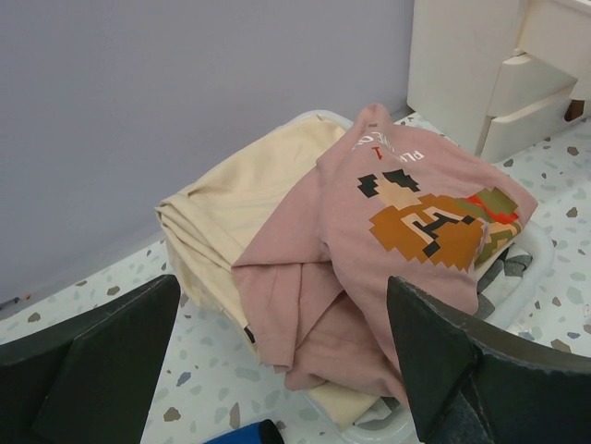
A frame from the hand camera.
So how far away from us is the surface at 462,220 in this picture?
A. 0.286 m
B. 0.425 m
A.
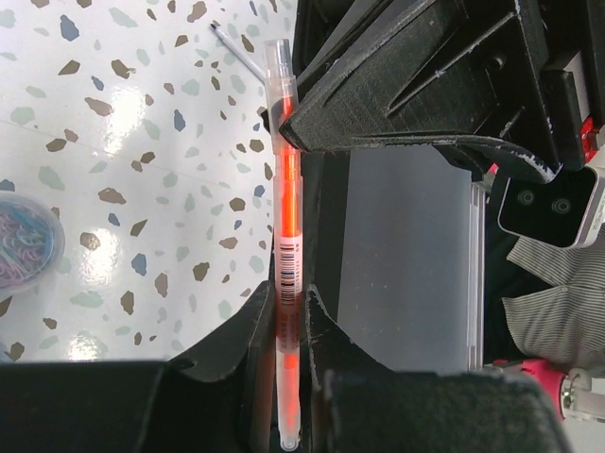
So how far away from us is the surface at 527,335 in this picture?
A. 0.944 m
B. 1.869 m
A.
